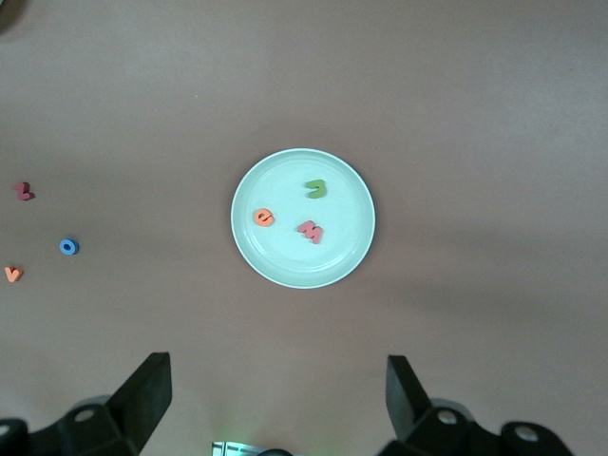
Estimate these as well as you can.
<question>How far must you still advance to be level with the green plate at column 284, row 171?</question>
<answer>Around 35.7 cm.</answer>
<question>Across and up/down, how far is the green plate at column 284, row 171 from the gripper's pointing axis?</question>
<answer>Left by 1.6 cm, up by 9.9 cm.</answer>
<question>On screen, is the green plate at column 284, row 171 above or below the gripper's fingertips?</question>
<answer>Above.</answer>
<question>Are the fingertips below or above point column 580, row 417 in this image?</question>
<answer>Above.</answer>
